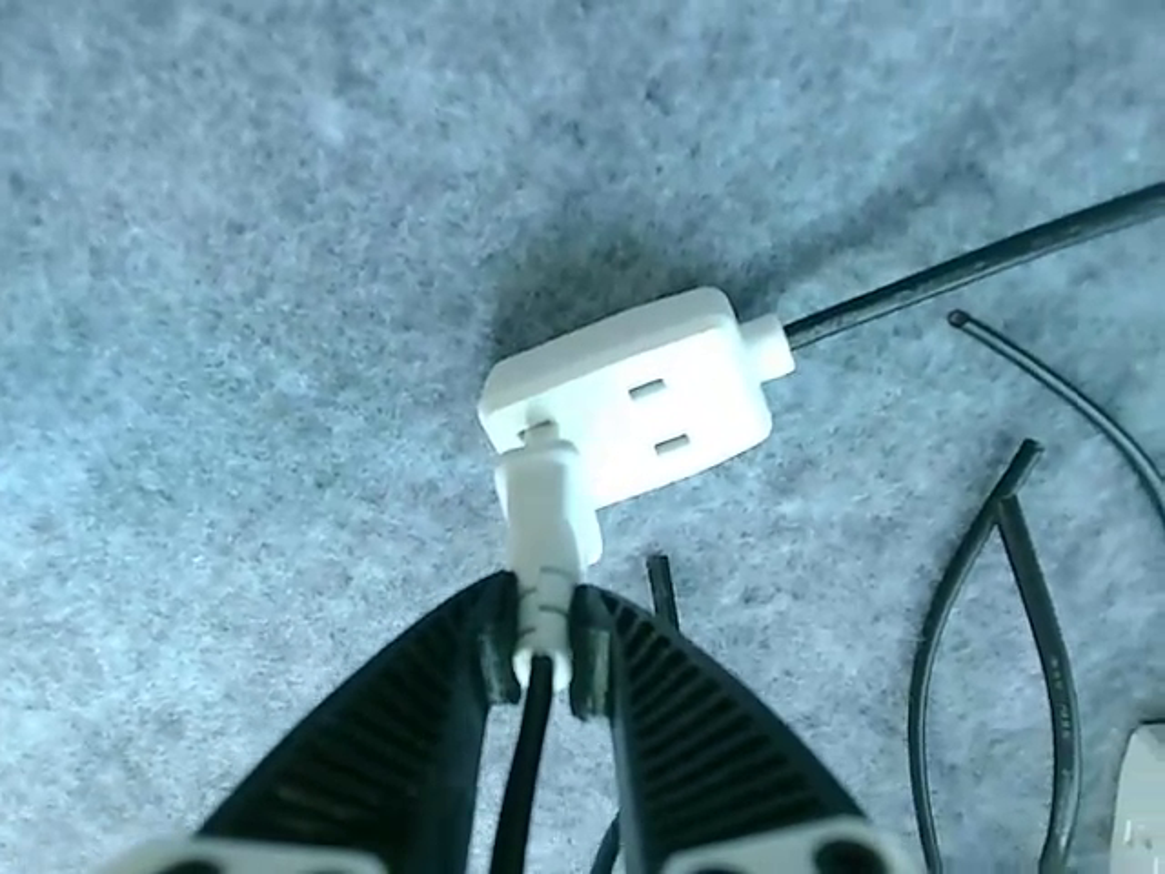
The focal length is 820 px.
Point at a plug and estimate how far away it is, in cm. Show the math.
Position in the image: (652, 386)
Edges: (608, 317), (674, 481)
Apparent size = sqrt((674 - 608)**2 + (481 - 317)**2) = 177 px
True size ~ 3.2 cm
Distance = focal length * true size / apparent size = 820 * 3.2 / 177 = 14.8 cm
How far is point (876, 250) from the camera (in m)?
0.14
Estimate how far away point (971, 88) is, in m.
0.13
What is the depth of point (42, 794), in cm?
22.0
